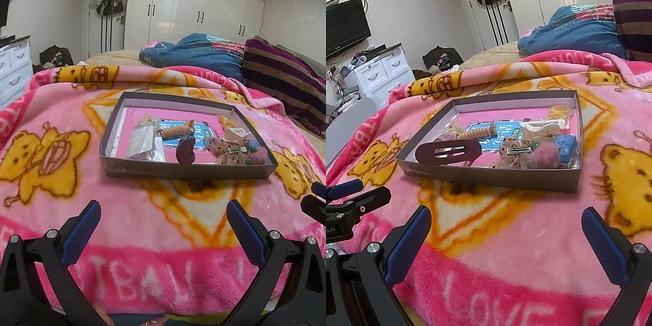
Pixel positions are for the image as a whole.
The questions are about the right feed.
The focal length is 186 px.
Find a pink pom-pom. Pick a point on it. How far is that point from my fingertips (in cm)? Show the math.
Where the fingertips would meet: pixel (508, 208), depth ≈ 12.9 cm
Pink pom-pom: pixel (546, 154), depth ≈ 20.8 cm
Ahead = object depth − fingertip depth = 20.8 − 12.9 = 7.9 cm
Right of the fingertips ≈ 4.3 cm
Down from the fingertips ≈ -3.9 cm
Distance = √(ahead² + right² + down²) = √(7.9² + 4.3² + (-3.9)²) = 9.8 cm
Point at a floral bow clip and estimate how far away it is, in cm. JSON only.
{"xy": [517, 152], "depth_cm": 25.1}
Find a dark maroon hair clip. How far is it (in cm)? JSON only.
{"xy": [447, 153], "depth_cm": 26.0}
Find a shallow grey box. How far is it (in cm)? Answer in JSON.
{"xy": [496, 178], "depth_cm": 23.2}
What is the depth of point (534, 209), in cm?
21.0
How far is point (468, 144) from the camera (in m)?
0.285
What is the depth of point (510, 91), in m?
0.493
